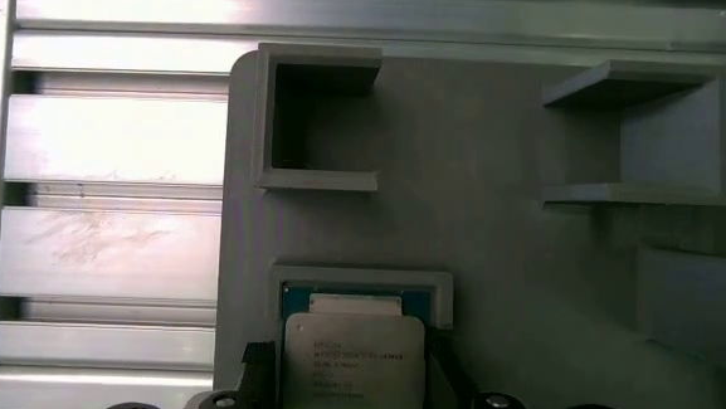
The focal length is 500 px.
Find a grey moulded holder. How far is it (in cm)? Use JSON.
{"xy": [305, 81], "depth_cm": 15.0}
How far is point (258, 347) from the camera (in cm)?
14.5
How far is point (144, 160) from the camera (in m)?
0.175
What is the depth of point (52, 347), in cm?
17.1
